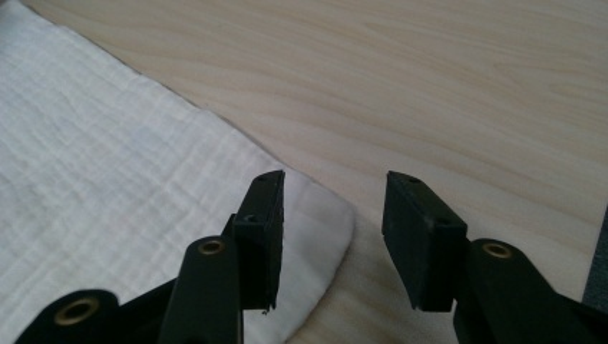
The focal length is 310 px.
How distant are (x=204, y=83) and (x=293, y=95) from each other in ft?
0.171

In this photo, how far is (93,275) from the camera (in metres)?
0.130

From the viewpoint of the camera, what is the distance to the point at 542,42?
0.160 metres

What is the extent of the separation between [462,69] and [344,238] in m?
0.107

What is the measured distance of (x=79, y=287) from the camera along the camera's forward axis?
0.129 m

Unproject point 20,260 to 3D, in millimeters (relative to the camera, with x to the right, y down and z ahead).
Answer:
(-125, 39, 137)

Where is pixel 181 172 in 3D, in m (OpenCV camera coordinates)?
(-0.058, 0.000, 0.149)

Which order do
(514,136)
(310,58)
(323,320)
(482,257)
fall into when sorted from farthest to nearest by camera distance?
(310,58) > (514,136) > (323,320) > (482,257)

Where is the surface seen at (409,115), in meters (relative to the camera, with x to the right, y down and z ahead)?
(0.051, -0.027, 0.149)

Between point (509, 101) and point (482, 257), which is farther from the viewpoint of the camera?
point (509, 101)

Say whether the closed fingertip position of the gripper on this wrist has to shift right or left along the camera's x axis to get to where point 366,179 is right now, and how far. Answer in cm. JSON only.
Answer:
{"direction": "right", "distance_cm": 1.9}

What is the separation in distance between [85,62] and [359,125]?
17.6 cm

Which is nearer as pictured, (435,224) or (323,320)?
(435,224)

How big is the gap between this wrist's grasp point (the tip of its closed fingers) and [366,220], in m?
0.026

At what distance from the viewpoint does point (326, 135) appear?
0.149 metres

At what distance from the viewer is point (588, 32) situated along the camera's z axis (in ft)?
0.523

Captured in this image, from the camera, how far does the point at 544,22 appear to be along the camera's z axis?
0.546 ft

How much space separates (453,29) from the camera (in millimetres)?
172

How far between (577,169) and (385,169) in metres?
0.077

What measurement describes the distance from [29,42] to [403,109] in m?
0.249

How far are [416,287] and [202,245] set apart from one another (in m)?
0.052

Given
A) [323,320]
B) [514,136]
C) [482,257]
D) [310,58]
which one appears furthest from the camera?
[310,58]

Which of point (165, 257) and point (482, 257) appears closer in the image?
point (482, 257)

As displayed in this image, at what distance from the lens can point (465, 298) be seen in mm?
67

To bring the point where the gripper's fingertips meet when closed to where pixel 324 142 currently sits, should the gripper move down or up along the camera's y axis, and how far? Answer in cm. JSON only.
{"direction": "up", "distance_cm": 2.0}

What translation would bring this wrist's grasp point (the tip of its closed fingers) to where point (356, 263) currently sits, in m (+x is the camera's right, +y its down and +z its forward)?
(0.012, 0.029, 0.008)

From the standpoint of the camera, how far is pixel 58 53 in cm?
20.1
